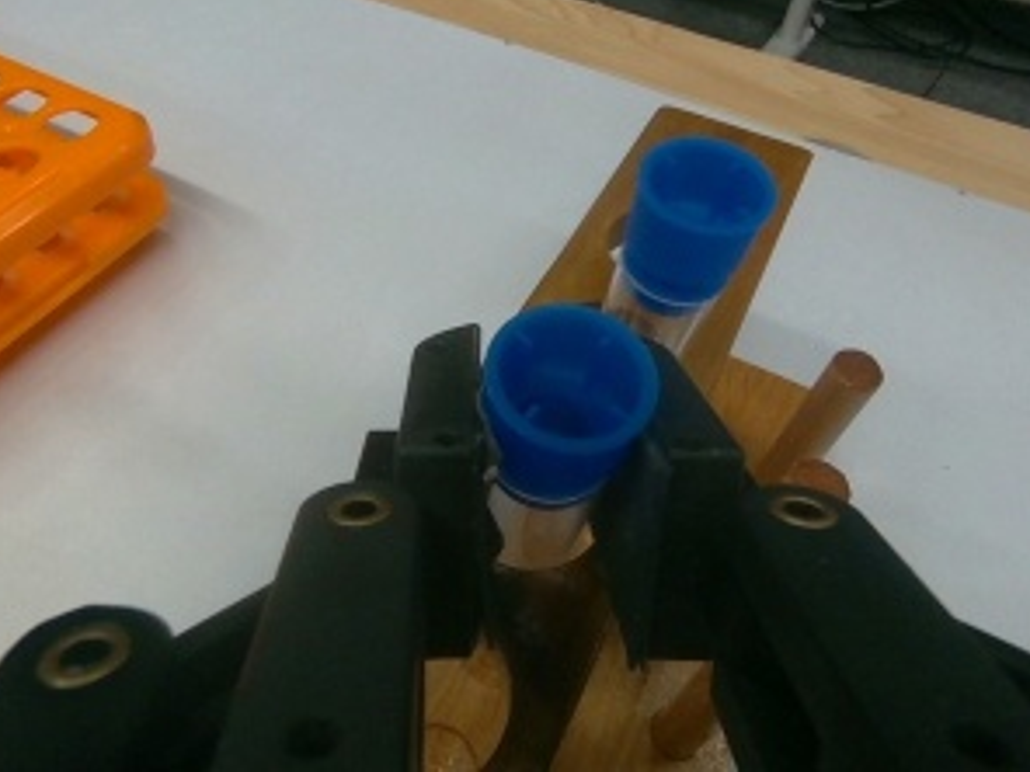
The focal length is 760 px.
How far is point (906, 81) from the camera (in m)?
1.483
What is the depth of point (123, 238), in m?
0.240
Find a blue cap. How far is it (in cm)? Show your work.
Location: (704, 186)
Opposite edges: (638, 189), (744, 256)
Span in pixels = √((744 − 638)² + (256 − 189)²) = 125 px
Actual span ≈ 1.5 cm
Depth = focal length × actual span / span in pixels = 760 × 1.5 / 125 = 9.1 cm
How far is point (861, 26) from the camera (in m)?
1.607
